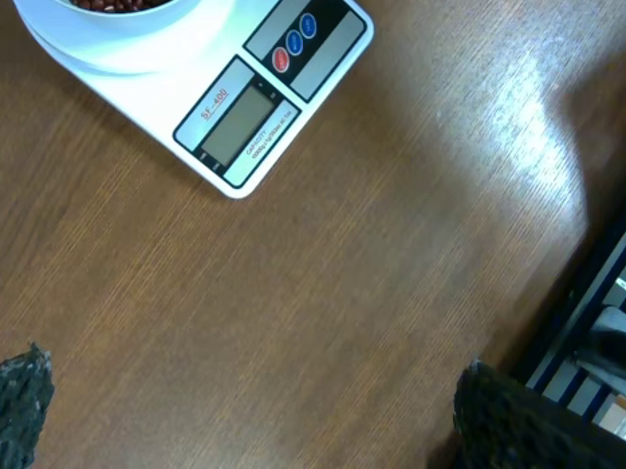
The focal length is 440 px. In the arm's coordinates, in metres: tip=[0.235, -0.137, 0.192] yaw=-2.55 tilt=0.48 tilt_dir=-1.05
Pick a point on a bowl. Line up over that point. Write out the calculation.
Bowl: at (148, 20)
Spot straight below the gripper: (248, 284)
Gap right in the image ≈ -0.055 m
Gap up in the image ≈ 0.148 m
Image right, in the arm's axes = (cos(yaw), sin(yaw)) = (cos(-2.55), sin(-2.55)) = (-0.830, -0.558)
Image up, in the arm's axes = (-sin(yaw), cos(yaw)) = (0.558, -0.830)
Move = gap right × image right + gap up × image up = -0.055 × (-0.830, -0.558) + 0.148 × (0.558, -0.830) = (0.128, -0.092) m
Goal = tip + move = (0.235, -0.137) + (0.128, -0.092) = (0.363, -0.229) m
Length of the move = √(0.128² + (-0.092)²) = 0.158 m
Lined up already (within 0.02 m)? 0.158 ≥ 0.02, so no
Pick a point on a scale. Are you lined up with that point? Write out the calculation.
Scale: at (220, 81)
Spot straight below the gripper: (248, 284)
Gap right in the image ≈ -0.019 m
Gap up in the image ≈ 0.132 m
Image right, in the arm's axes = (cos(yaw), sin(yaw)) = (cos(-2.55), sin(-2.55)) = (-0.830, -0.558)
Image up, in the arm's axes = (-sin(yaw), cos(yaw)) = (0.558, -0.830)
Move = gap right × image right + gap up × image up = -0.019 × (-0.830, -0.558) + 0.132 × (0.558, -0.830) = (0.089, -0.099) m
Goal = tip + move = (0.235, -0.137) + (0.089, -0.099) = (0.324, -0.236) m
Length of the move = √(0.089² + (-0.099)²) = 0.133 m
Lined up (within 0.02 m)? 0.133 ≥ 0.02, so no
